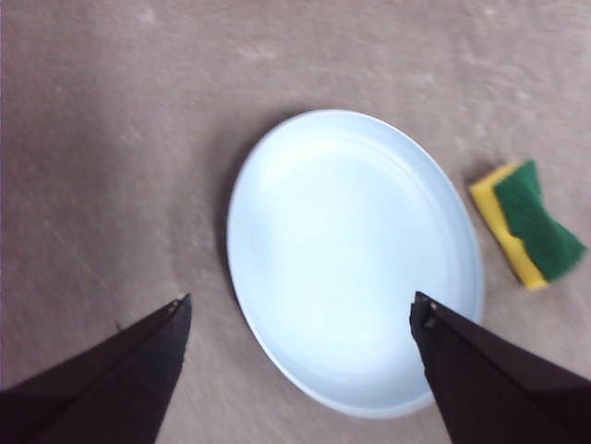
Guess how far the spot at pixel (48, 203) is from the lens. Use cm. Write numbers in words.
Answer:
twenty-three centimetres
What's the straight distance from the spot at pixel (122, 71) over to the spot at pixel (387, 300)? Use cm. Write numbers in words.
Answer:
twenty-three centimetres
Give me the range from the camera to the spot at pixel (454, 173). Use cm. Write numbers in words.
Answer:
thirty-eight centimetres
